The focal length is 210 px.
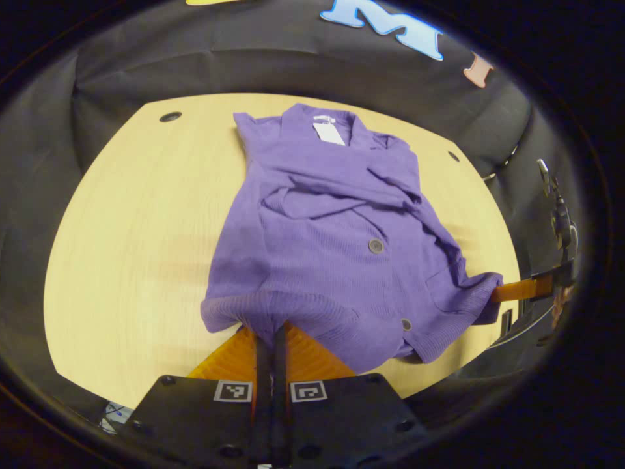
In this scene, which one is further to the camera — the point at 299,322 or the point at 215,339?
the point at 215,339

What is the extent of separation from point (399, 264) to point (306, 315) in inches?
7.05

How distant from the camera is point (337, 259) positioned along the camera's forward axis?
25.2 centimetres

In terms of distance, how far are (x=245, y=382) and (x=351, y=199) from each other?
10.82 inches

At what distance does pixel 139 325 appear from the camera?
15.1 centimetres

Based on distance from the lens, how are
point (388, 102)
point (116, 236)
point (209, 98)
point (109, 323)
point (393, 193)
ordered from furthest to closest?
point (388, 102) > point (209, 98) > point (393, 193) > point (116, 236) > point (109, 323)

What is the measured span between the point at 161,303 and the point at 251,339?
0.142 metres

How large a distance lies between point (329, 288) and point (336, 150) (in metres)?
0.264

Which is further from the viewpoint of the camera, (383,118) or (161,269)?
(383,118)

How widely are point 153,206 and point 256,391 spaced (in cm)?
28.8

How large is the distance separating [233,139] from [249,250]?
26.5cm

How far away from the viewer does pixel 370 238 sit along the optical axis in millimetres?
278

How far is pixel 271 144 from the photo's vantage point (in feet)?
0.968

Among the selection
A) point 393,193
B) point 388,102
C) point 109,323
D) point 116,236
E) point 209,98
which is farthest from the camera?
point 388,102

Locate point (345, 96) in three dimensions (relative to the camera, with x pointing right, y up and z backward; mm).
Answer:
(137, 508, -533)

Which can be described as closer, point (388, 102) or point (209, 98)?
point (209, 98)

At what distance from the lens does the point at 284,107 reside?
450mm

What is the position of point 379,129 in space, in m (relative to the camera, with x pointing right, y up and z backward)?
(0.207, 0.334, -0.503)

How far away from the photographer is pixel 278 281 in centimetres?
21.7

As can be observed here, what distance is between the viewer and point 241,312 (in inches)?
5.05

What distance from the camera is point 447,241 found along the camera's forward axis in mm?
303

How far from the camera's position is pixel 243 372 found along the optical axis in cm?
7.6

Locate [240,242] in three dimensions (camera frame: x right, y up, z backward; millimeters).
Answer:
(-78, -10, -216)
